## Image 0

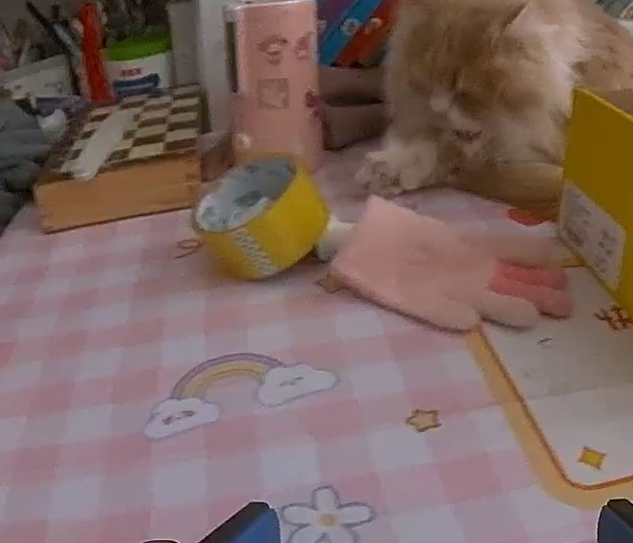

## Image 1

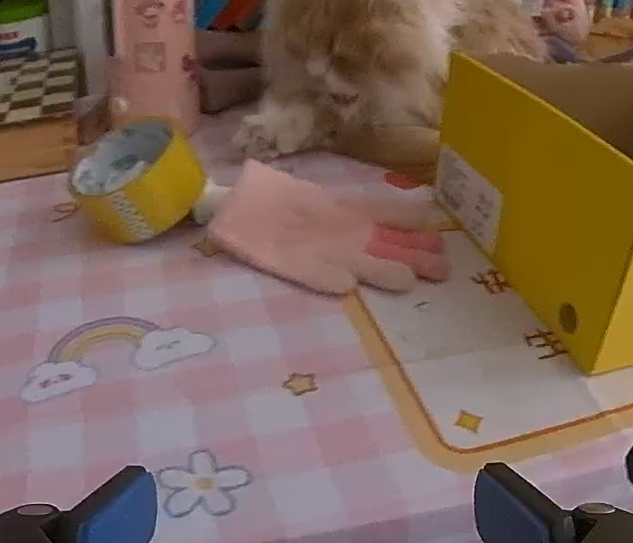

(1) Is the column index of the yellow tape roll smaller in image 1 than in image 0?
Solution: yes
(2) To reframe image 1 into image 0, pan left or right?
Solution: left
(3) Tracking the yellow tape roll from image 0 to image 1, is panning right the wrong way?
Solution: yes
